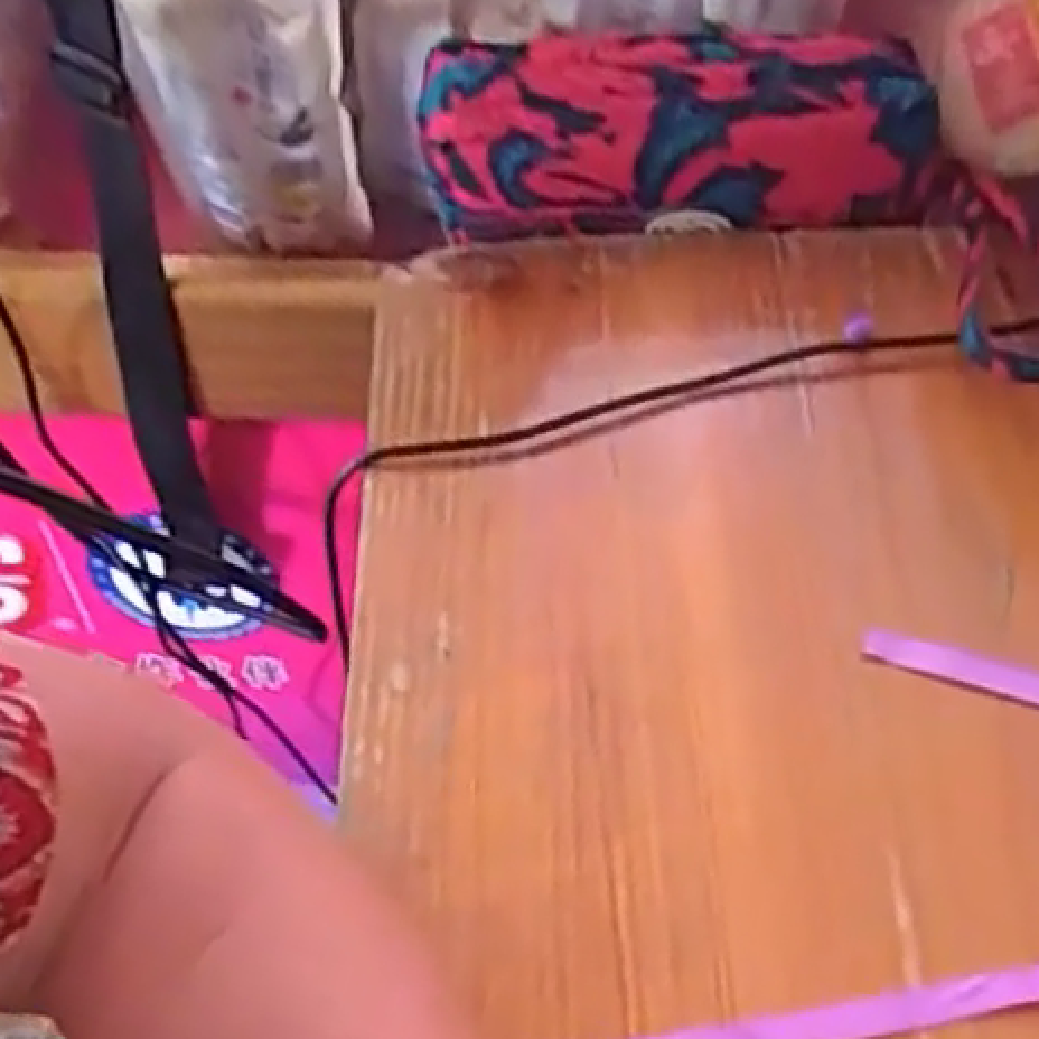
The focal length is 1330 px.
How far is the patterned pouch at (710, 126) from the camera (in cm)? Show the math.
Endpoints: (416, 142), (939, 119)
True span ≈ 18.9 cm
Span in pixels = √((939 − 416)² + (142 − 119)²) = 524 px
Depth = focal length × true span ÷ span in pixels = 1330 × 18.9 ÷ 524 = 48.0 cm
